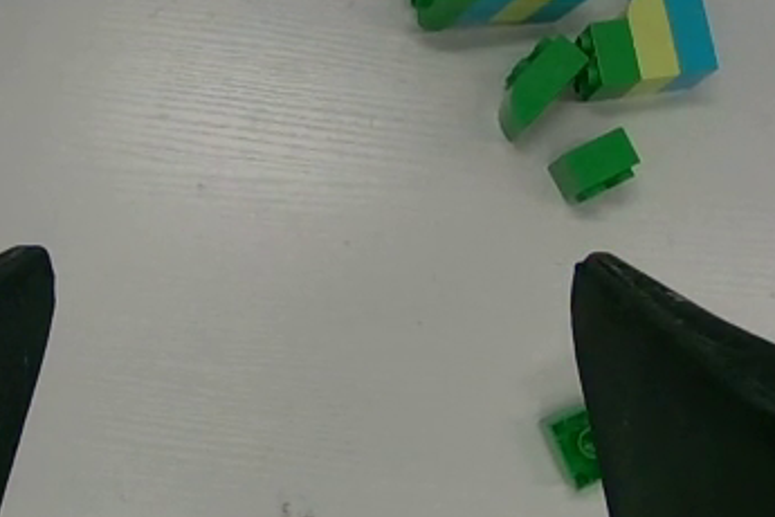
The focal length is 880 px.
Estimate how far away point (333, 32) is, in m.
0.447
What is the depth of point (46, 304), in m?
0.147
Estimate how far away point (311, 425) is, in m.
0.409
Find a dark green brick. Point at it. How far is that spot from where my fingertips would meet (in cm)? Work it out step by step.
Where the fingertips would meet: at (304, 269), depth ~ 14.9 cm
Dark green brick: at (549, 70), depth ~ 41.0 cm
Forward = object depth - fingertip depth = 41.0 - 14.9 = 26.1 cm
Right of the fingertips ~ 10.5 cm
Down from the fingertips ~ -6.3 cm
Total distance = sqrt(forward**2 + right**2 + down**2) = sqrt(26.1**2 + 10.5**2 + (-6.3)**2) = 28.8 cm
